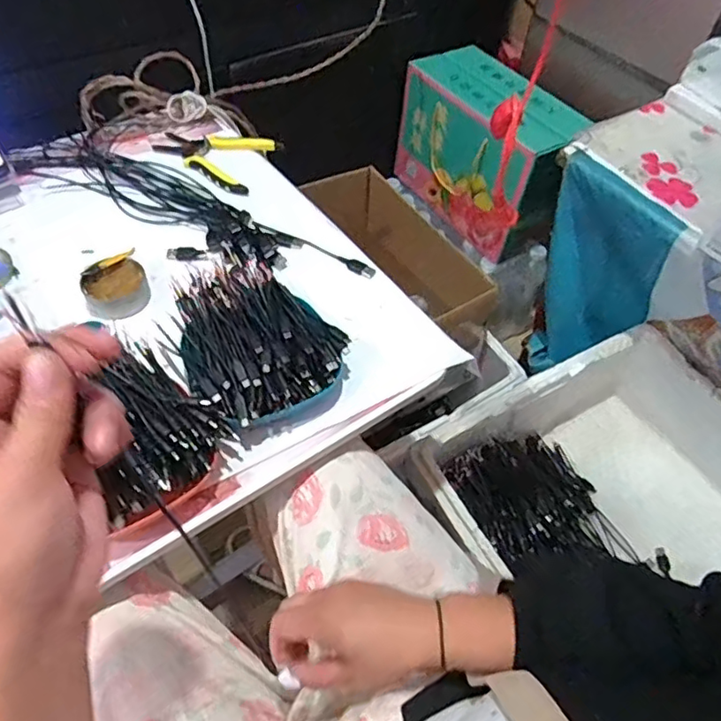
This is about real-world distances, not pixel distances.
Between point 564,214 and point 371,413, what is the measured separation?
48.1 cm

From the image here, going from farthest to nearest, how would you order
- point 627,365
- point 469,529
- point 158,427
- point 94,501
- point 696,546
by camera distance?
point 627,365 > point 696,546 > point 469,529 > point 158,427 > point 94,501

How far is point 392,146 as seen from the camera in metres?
1.22

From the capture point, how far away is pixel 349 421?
0.55 metres

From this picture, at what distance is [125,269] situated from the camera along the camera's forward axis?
0.60 m

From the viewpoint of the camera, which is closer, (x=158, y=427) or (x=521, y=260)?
(x=158, y=427)

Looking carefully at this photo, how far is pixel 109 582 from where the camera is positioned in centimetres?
44.4

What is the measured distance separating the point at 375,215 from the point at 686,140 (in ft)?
1.63

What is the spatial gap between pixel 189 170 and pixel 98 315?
0.823ft

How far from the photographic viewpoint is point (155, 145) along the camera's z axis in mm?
777

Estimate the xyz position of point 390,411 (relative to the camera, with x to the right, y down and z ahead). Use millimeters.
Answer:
(29, 49, 567)

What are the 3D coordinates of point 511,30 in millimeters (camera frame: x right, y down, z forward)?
(283, -620, 1096)

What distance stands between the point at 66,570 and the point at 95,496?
1.92 inches

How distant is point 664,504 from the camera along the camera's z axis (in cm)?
87.2

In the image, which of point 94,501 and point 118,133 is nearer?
point 94,501

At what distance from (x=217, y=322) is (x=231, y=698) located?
32.3 centimetres

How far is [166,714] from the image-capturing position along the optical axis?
444 millimetres

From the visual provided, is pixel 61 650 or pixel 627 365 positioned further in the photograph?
pixel 627 365

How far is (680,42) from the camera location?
845 millimetres

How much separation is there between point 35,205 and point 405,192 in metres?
0.71

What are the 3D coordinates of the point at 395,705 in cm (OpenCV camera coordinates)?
(2.5, 24.8, 41.8)

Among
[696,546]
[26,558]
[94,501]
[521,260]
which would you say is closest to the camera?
[26,558]

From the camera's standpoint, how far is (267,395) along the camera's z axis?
49.1 cm
